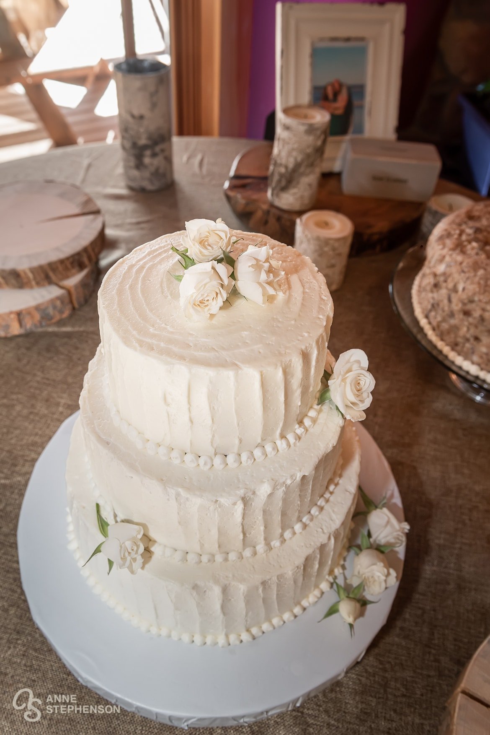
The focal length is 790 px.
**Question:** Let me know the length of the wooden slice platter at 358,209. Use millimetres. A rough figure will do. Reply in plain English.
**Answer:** close to 383 millimeters

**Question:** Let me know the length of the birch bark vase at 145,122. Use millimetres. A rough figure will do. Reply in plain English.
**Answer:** close to 198 millimeters

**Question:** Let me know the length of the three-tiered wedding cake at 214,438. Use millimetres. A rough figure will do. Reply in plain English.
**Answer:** close to 344 millimeters

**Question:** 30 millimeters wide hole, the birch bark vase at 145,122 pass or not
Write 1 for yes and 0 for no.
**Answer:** 0

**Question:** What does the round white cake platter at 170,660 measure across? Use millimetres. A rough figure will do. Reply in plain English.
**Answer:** Probably around 313 millimeters.

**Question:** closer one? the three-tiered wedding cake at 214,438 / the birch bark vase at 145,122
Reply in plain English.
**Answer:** The three-tiered wedding cake.

